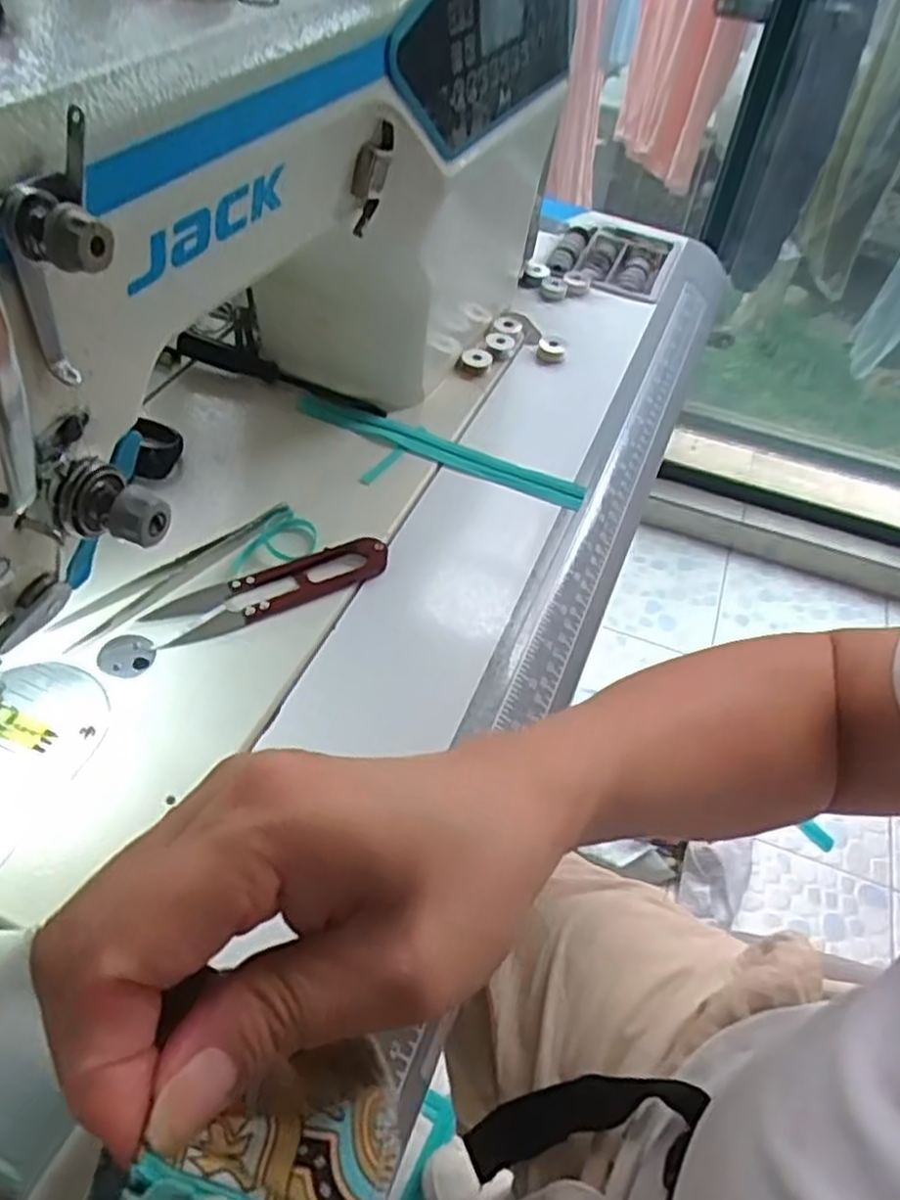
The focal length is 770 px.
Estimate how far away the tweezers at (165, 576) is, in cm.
38.0
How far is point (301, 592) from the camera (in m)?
0.373
